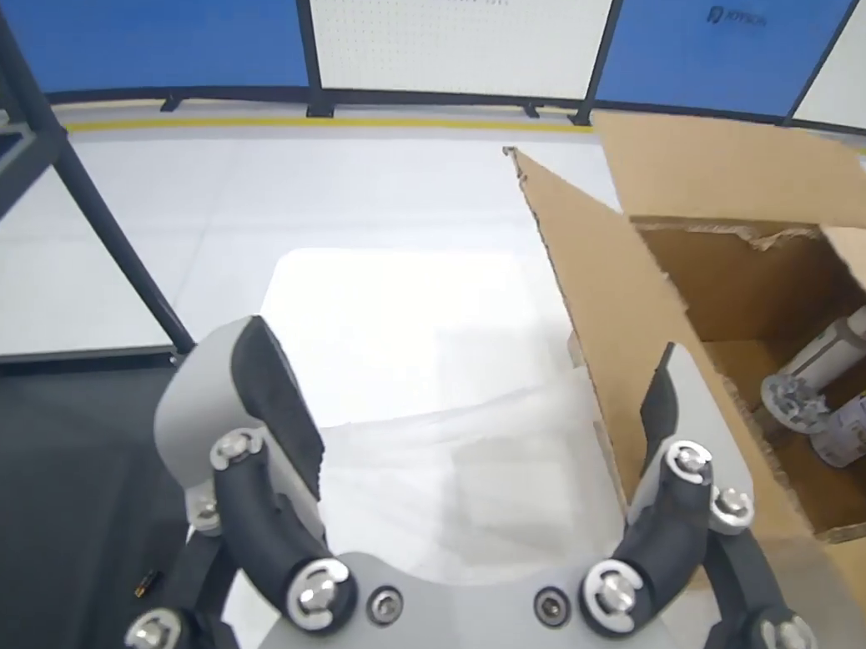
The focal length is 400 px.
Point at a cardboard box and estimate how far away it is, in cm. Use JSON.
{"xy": [747, 235], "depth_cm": 33.8}
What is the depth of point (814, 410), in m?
0.33
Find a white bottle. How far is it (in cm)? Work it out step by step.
Location: (850, 336)
Opposite edges: (822, 330), (850, 365)
Apparent span = sqrt((850 - 822)^2 + (365 - 330)^2) = 45 px
Real span ≈ 3.9 cm
Depth = focal length * real span / apparent span = 400 * 3.9 / 45 = 34.7 cm
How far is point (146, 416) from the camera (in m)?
0.53
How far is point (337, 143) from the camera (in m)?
1.82
